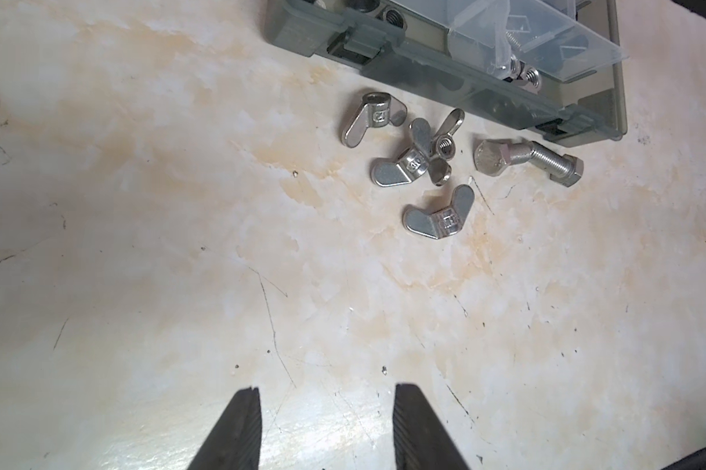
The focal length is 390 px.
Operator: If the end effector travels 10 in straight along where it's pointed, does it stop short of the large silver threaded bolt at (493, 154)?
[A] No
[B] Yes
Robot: [A]
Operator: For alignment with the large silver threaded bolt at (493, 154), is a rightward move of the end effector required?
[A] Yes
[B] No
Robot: [A]
